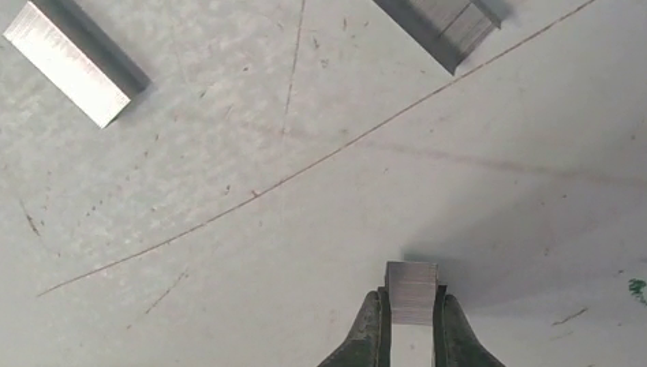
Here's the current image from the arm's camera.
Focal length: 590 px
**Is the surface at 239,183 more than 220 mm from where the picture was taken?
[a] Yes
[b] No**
[b] No

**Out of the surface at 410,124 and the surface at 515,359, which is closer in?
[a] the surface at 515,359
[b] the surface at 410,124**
[b] the surface at 410,124

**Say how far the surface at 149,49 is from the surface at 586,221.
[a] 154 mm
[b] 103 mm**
[b] 103 mm

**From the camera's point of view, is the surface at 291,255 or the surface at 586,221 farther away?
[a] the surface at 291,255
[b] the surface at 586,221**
[a] the surface at 291,255

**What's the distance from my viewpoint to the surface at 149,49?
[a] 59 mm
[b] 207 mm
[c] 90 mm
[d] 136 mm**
[d] 136 mm

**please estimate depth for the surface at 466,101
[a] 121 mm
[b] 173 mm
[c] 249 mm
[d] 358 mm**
[a] 121 mm

